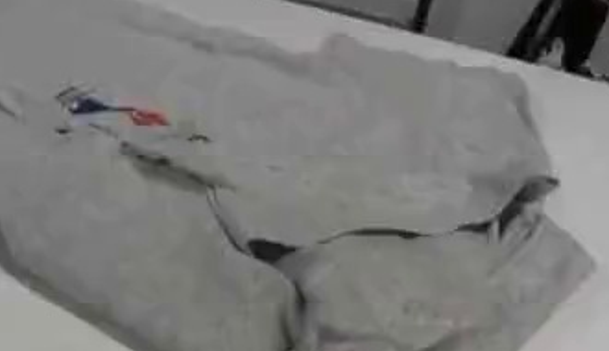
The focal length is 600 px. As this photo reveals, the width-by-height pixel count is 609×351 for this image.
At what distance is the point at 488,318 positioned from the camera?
0.27 meters

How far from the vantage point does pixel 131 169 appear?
32.1 centimetres

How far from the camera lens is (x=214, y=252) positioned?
0.904 feet

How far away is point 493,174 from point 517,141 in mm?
61

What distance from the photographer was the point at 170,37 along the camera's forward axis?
484 millimetres

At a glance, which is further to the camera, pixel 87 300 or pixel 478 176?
pixel 478 176

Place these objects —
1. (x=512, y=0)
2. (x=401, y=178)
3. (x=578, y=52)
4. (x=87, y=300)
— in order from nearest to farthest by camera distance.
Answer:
(x=87, y=300)
(x=401, y=178)
(x=578, y=52)
(x=512, y=0)

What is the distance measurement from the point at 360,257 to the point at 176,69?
221 mm

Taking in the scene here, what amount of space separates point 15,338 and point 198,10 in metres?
0.41

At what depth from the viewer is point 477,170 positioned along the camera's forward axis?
37.9 centimetres

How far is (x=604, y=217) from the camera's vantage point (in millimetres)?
374

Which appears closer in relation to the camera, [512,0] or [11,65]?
[11,65]

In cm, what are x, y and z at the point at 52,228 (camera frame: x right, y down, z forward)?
(-11.3, 2.4, 26.8)

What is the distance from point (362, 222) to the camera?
1.018 feet

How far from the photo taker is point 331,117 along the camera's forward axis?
1.345 ft

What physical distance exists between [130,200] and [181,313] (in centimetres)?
7.8

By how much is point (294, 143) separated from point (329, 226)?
0.09 meters

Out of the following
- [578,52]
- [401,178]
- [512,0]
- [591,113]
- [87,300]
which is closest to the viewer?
[87,300]

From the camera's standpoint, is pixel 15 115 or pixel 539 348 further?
pixel 15 115

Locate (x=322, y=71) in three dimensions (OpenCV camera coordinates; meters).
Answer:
(0.013, -0.078, 0.470)

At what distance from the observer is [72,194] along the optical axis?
0.960ft

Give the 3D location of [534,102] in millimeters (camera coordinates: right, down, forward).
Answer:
(195, -61, 520)

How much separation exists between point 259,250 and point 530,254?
0.470 feet
